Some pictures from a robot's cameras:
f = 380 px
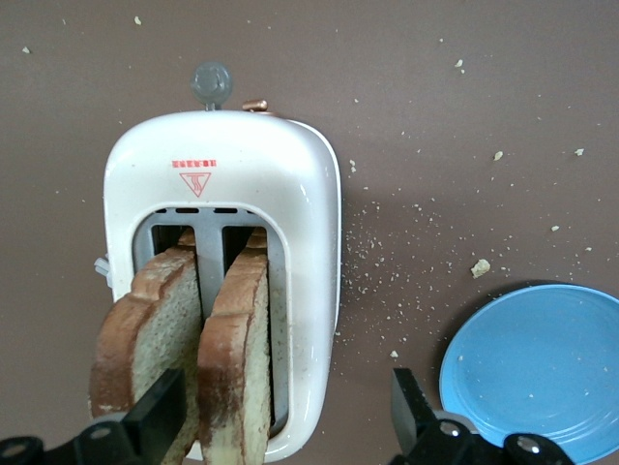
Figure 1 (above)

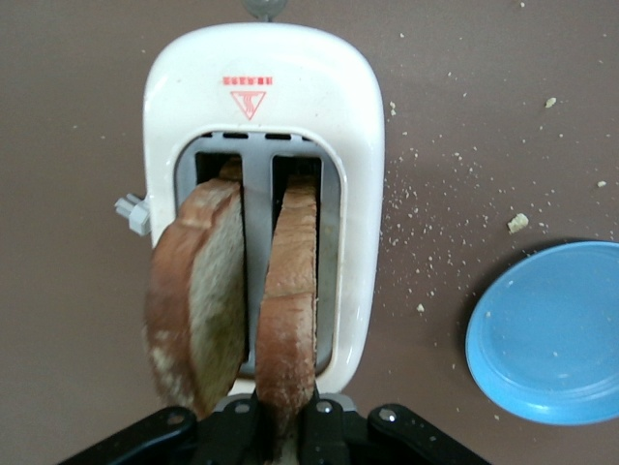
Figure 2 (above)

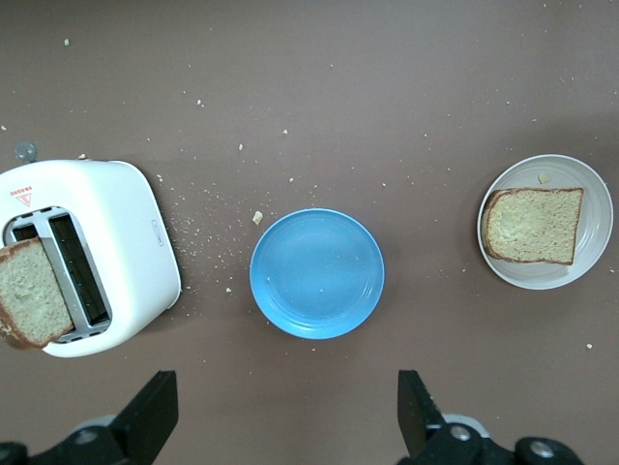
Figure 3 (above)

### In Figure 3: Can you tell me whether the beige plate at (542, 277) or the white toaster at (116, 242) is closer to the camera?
The white toaster

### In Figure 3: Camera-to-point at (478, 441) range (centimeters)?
10.0 cm

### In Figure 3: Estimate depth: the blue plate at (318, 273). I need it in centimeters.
56.9 cm

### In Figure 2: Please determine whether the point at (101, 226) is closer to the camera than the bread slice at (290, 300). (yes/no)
No

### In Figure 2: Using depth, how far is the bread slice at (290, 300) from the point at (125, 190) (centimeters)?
31.7 cm

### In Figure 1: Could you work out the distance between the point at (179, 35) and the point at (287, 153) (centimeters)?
22.5 cm

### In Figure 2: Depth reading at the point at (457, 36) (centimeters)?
30.2 cm

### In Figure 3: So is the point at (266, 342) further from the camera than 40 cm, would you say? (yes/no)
Yes

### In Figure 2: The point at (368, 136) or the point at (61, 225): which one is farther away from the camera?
The point at (61, 225)

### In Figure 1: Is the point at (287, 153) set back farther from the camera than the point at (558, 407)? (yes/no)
No

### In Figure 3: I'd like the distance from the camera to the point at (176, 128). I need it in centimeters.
54.1 cm

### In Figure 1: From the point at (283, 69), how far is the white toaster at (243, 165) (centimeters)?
18.0 cm

